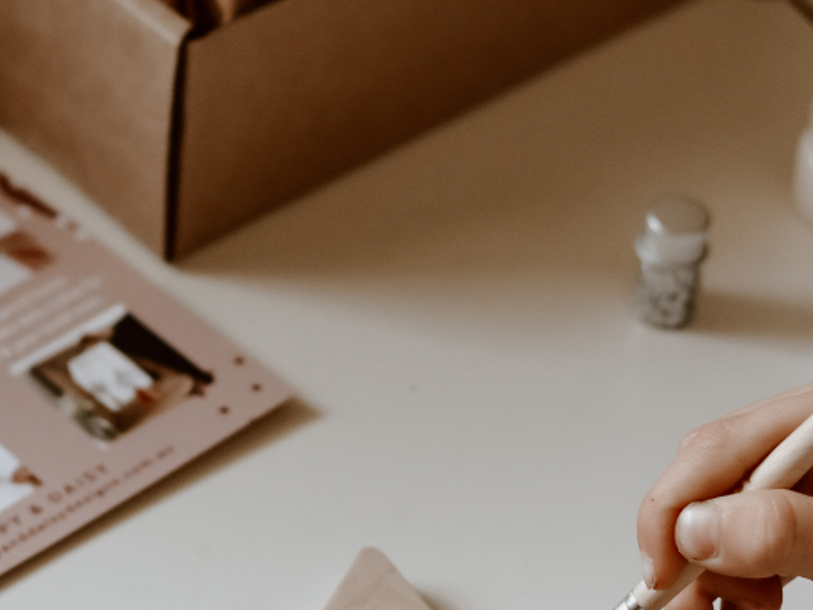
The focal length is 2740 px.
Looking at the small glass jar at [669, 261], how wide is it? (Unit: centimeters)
1.7 centimeters
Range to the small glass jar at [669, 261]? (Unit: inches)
29.0 inches
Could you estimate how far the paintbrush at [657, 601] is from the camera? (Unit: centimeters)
61.6 centimeters
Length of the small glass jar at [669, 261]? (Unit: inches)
1.4 inches
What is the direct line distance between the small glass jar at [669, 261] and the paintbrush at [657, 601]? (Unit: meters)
0.142 meters
